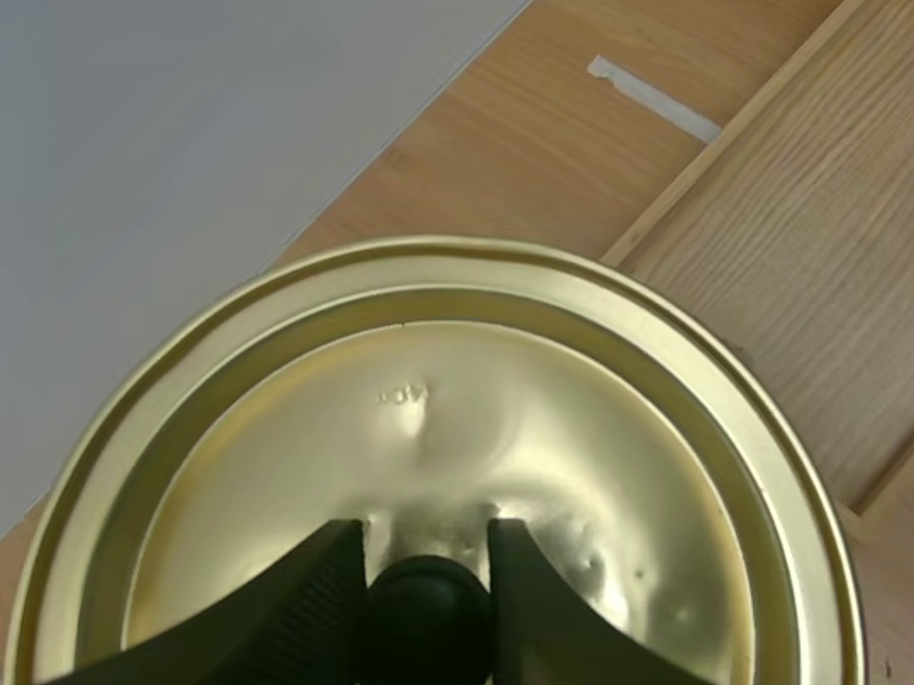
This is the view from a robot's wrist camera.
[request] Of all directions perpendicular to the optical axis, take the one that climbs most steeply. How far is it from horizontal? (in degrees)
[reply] 24 deg
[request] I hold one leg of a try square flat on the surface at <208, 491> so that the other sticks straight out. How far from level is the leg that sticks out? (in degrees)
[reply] 80 deg
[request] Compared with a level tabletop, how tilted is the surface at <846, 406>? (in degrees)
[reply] 1 deg
